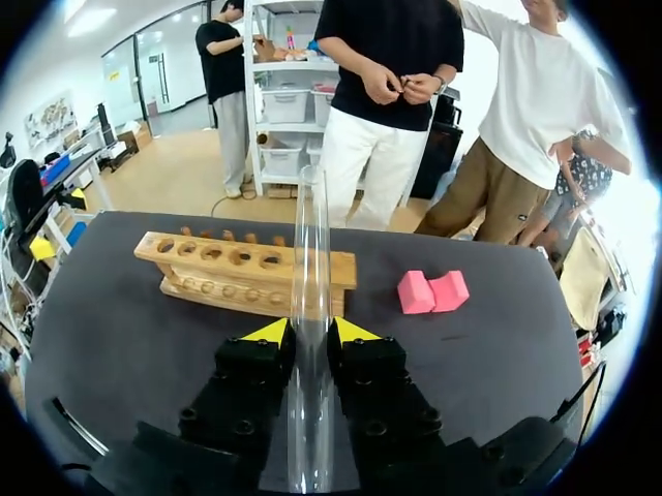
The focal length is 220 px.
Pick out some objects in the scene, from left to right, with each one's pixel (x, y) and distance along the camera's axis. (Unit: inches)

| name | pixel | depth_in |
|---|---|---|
| wooden test tube rack | [250, 277] | 7.1 |
| white storage shelf | [267, 178] | 60.7 |
| cardboard box | [274, 191] | 64.3 |
| clear plastic storage bin | [281, 156] | 55.8 |
| clear plastic storage bin | [284, 103] | 44.1 |
| white storage shelf | [287, 65] | 37.3 |
| white storage shelf | [308, 126] | 48.1 |
| clear plastic storage bin | [314, 145] | 56.7 |
| clear plastic storage bin | [323, 99] | 41.6 |
| pink foam block | [416, 296] | 9.0 |
| pink foam block | [450, 291] | 9.3 |

